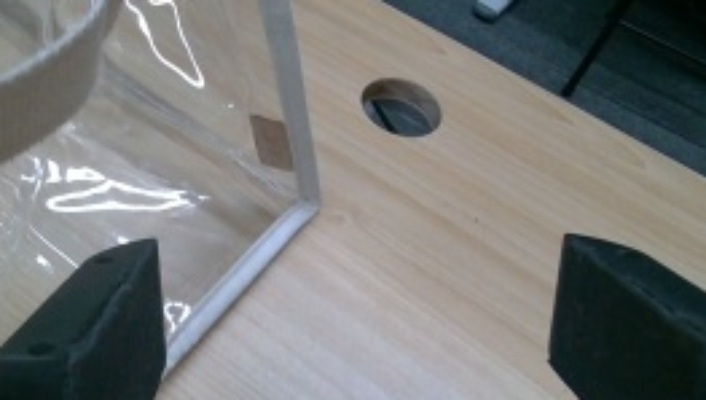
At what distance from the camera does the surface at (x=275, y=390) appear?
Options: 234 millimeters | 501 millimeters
234 millimeters

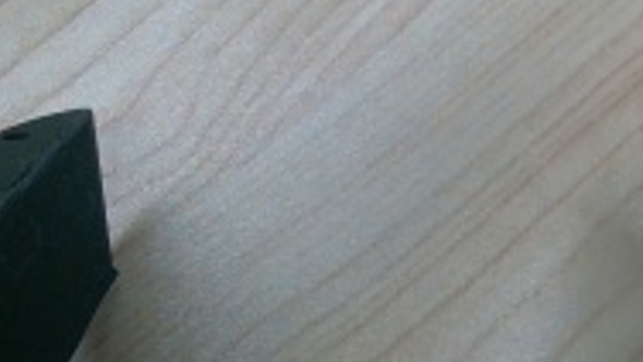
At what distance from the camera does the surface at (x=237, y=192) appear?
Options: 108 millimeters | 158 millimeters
108 millimeters

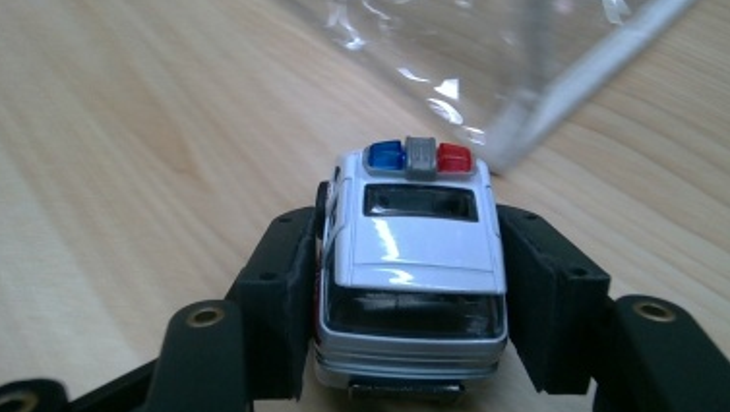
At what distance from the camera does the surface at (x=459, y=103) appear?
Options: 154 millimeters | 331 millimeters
154 millimeters

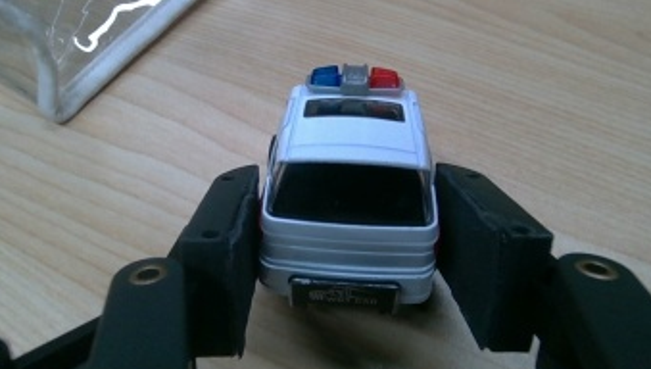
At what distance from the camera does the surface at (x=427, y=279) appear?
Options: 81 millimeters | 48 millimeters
81 millimeters

